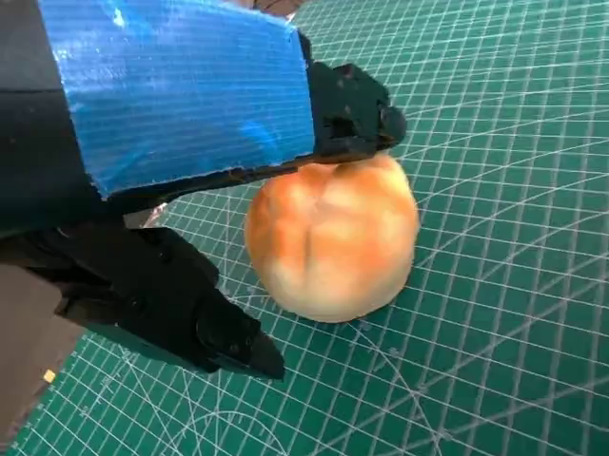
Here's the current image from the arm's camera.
What's the distance to the spot at (187, 158) from the camera position?
6.5 cm.
How far does the spot at (64, 357) lie from the point of view of this shot?
21.0 cm.
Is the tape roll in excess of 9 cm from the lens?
Tape roll not found.
Give the pixel coordinates of the round bread roll.
(332, 238)
